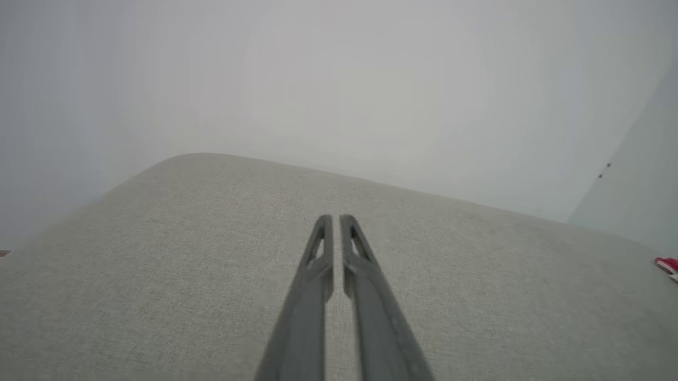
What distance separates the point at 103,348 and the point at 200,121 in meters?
0.515

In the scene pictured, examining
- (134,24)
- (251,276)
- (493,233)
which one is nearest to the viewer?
(251,276)

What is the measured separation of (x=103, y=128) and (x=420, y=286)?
768 mm

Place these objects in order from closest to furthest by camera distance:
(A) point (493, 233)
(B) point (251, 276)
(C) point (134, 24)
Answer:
(B) point (251, 276) < (A) point (493, 233) < (C) point (134, 24)

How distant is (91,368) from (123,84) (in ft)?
1.952

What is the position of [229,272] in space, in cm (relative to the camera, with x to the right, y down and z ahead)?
(-10.7, 8.9, 24.9)

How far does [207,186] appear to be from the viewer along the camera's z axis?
38.2 centimetres

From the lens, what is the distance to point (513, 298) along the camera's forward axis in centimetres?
26.4

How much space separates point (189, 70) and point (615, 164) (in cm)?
106.2

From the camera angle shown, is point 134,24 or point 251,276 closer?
point 251,276

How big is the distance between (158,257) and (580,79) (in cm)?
85.3

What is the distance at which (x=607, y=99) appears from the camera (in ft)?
1.928

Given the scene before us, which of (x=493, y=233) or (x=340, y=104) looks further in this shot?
(x=340, y=104)

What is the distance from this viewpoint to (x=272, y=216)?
330mm

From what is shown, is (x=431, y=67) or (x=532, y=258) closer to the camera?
(x=532, y=258)

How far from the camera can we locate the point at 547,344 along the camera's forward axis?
0.750 ft

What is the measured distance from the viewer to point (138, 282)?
23.2cm

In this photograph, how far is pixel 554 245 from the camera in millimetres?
350

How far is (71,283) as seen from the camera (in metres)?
0.224

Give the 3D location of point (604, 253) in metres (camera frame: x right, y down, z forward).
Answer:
(0.379, 0.104, 0.351)

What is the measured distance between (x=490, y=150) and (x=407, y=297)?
54.8cm

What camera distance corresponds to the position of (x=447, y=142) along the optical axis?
64.1 cm

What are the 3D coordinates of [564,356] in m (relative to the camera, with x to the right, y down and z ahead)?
(0.204, 0.159, 0.221)
